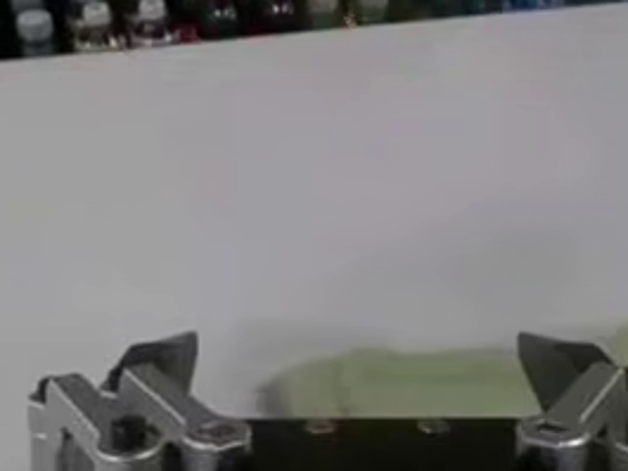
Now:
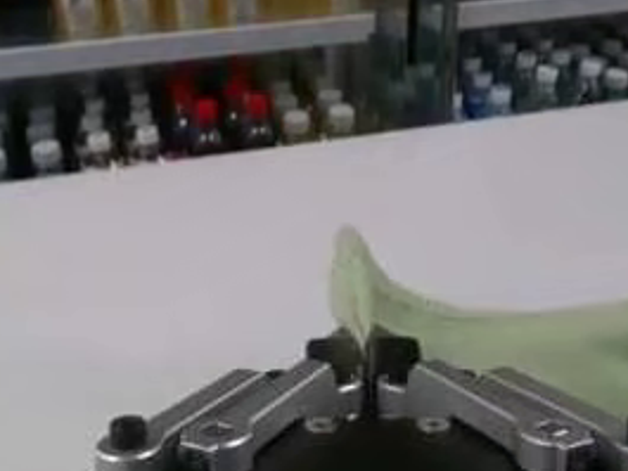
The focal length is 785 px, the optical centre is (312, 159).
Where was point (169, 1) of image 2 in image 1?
out of view
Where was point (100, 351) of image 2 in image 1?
[161, 325]
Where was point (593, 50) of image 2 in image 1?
out of view
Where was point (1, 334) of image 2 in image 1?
[11, 294]
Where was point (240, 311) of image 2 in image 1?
[353, 266]
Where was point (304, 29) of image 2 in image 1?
out of view
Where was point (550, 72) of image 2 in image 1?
out of view
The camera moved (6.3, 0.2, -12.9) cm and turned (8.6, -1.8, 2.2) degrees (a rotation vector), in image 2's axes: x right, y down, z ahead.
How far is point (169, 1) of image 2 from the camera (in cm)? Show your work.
In image 1: out of view, so can't triangulate
Depth ≈ 104.3 cm
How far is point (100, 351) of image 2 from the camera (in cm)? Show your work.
In image 1: (161, 325)
Lens distortion: small
With the camera's turn undone = (161, 325) rotated by (-8.6, 1.8, -2.2) degrees = (189, 457)
Shift in y = 457 − 351 = 106 px
Pixels from centre = 457 − 159 = 298 px
Depth = (focal length × move down − pixels from centre × move ahead) ÷ shift = (785 × 0.2 − 298 × (-12.9)) ÷ 106 = (157 − (-3844.2)) ÷ 106 = 4001.2 ÷ 106 = 37.7 cm
